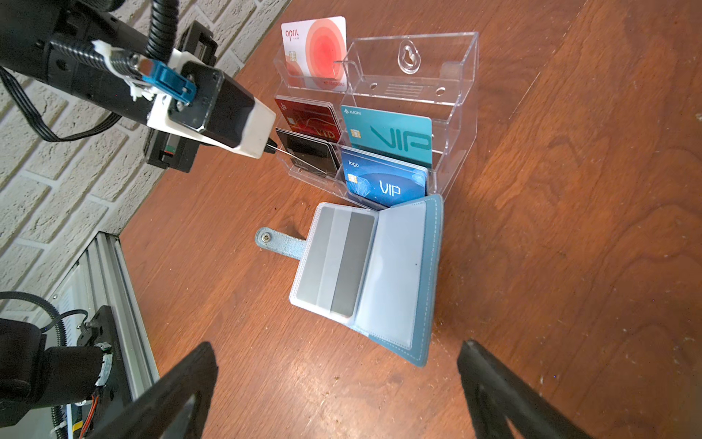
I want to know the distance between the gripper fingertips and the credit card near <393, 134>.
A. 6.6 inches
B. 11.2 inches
A
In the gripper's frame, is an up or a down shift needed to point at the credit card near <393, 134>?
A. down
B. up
B
